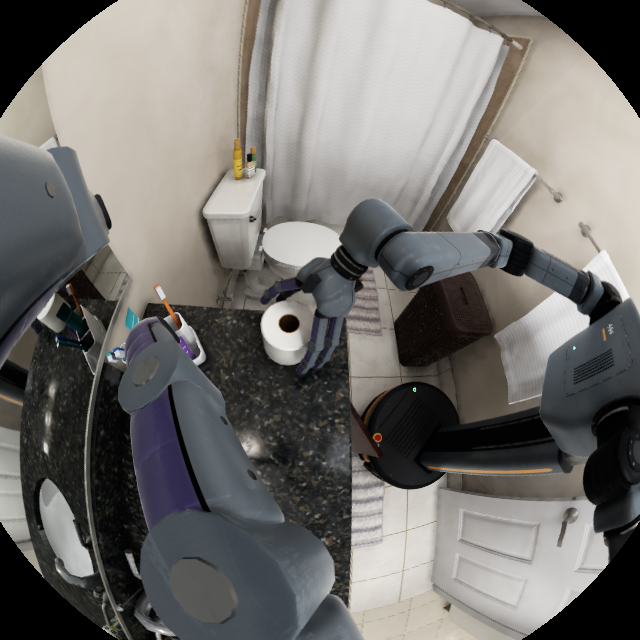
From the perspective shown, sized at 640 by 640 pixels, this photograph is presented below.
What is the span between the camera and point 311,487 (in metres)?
0.379

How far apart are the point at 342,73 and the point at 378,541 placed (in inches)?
104.36

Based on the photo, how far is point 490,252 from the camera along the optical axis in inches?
13.39

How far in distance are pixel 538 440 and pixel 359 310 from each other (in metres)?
1.336

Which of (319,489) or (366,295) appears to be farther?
(366,295)

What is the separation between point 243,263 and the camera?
1051 millimetres

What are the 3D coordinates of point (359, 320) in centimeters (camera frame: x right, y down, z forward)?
(27.2, 0.3, 155.2)

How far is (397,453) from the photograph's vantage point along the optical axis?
93.3 cm

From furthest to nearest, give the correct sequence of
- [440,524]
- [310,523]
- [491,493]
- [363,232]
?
[440,524] > [491,493] > [310,523] > [363,232]

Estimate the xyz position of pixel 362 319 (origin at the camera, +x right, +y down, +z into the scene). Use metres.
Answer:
(0.294, -0.003, 1.560)

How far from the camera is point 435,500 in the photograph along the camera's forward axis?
3.340 feet

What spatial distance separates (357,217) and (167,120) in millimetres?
628

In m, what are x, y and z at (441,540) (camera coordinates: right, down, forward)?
(0.774, 1.405, 0.807)

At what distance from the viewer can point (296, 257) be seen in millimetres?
1114

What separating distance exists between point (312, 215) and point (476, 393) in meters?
1.684

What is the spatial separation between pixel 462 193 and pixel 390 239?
1.337m

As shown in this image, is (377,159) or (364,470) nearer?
(364,470)

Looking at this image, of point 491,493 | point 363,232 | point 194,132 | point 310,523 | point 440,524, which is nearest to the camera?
point 363,232

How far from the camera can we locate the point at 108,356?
0.866ft

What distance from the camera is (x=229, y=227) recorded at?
836 mm

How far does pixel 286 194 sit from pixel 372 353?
1.281 m

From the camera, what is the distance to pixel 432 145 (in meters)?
1.054

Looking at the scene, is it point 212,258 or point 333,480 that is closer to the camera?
point 333,480
